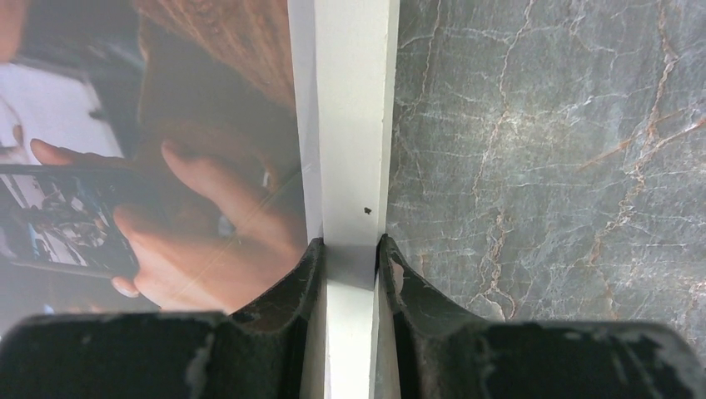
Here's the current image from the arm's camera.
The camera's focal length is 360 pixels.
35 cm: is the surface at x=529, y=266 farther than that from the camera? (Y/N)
N

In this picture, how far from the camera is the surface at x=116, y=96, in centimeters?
16.2 cm

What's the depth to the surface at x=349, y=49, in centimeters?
9.8 cm

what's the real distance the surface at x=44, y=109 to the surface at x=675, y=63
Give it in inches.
10.5 in

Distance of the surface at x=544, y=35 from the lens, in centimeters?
13.0 cm

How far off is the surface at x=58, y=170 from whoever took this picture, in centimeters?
18.0 cm

